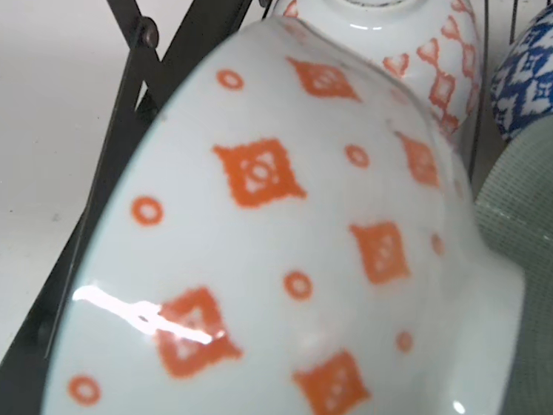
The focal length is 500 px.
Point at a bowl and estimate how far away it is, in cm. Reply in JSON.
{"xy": [280, 354], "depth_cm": 6.7}
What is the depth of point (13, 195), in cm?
28.3
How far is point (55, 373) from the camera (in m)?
0.069
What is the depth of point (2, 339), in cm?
24.0
